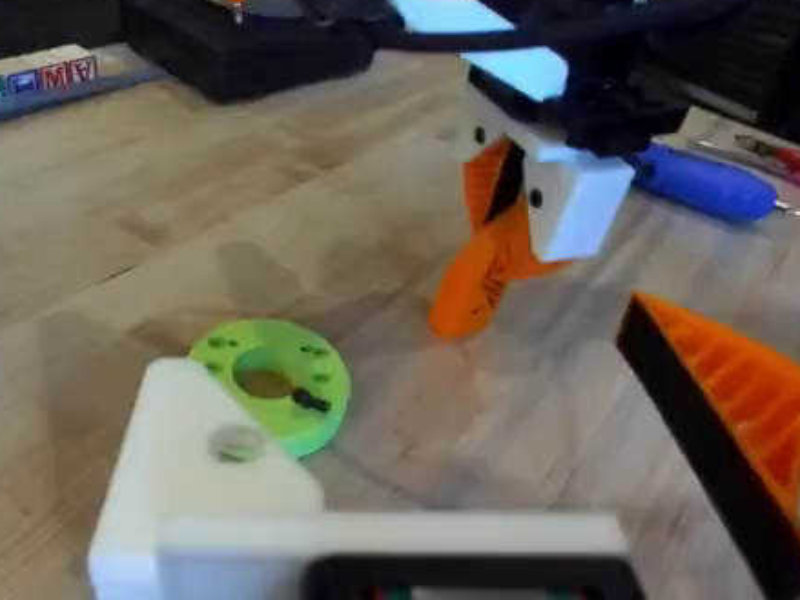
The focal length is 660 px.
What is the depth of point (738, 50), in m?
1.47
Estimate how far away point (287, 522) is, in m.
0.09
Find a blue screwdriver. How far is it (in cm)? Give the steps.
Position in the image: (711, 186)
Endpoints: (704, 212), (721, 162)
Size in the image = sqrt((721 - 704)**2 + (212 - 162)**2) = 53 px
Actual size ~ 4.7 cm
Depth = focal length * actual size / size in the image = 660 * 4.7 / 53 = 58.5 cm
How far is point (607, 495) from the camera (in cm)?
34.6
